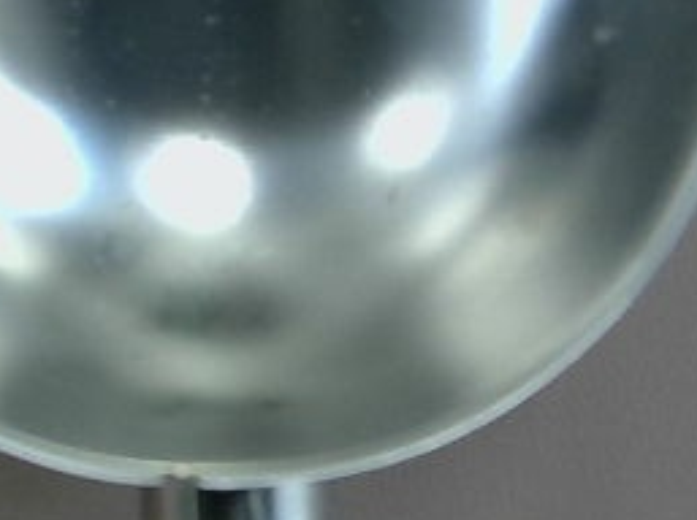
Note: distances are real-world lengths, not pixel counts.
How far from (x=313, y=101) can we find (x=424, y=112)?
0.013 m

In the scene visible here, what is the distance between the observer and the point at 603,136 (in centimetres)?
14.8

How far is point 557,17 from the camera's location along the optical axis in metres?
0.148

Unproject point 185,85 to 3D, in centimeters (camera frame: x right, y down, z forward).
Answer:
(-1.9, -2.0, 14.3)

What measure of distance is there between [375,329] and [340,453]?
0.017m

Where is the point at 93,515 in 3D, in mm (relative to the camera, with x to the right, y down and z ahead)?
(-34, 34, 168)

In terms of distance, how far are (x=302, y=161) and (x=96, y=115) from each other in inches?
0.96

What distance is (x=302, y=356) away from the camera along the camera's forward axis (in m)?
0.143

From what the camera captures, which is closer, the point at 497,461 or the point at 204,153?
the point at 204,153

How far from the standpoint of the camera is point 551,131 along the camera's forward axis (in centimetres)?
14.8

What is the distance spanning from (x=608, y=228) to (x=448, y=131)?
21 mm

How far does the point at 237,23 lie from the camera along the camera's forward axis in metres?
0.143

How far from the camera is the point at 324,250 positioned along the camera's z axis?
0.146 meters

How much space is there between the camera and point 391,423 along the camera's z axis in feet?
0.453

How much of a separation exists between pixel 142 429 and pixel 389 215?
0.125 feet

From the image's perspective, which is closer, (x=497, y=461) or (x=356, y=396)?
(x=356, y=396)

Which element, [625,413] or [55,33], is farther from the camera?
[625,413]

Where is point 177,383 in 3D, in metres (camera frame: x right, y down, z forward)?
(-0.019, 0.014, 0.138)

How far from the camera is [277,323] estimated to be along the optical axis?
144 mm

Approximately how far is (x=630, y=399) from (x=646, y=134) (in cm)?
4.2

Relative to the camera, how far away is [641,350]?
17.2cm
